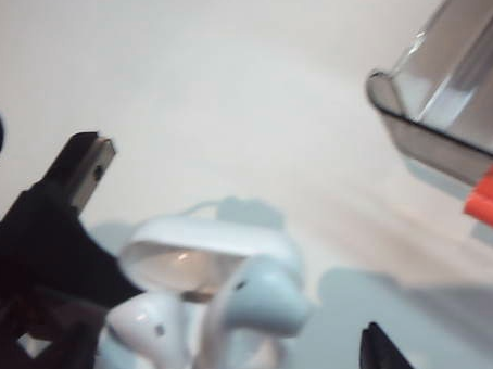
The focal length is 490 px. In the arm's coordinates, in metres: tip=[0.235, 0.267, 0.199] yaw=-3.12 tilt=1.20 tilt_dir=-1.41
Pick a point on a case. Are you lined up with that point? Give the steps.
Case: at (196, 368)
Going straight down, the gripper lands at: (238, 346)
Offset right in the image: about -0.010 m
Offset up in the image: about -0.003 m
Image right, in the arm's axes = (cos(yaw), sin(yaw)) = (cos(-3.12), sin(-3.12)) = (-1.000, -0.022)
Image up, in the arm's axes = (-sin(yaw), cos(yaw)) = (0.022, -1.000)
Move = offset right * image right + offset up * image up = -0.010 * (-1.000, -0.022) + (-0.003) * (0.022, -1.000) = (0.010, 0.003) m
Goal = tip + move = (0.235, 0.267) + (0.010, 0.003) = (0.245, 0.270) m
Distance to move = sqrt(0.010^2 + 0.003^2) = 0.010 m
Lined up (within 0.02 m)? 0.010 < 0.02, so yes
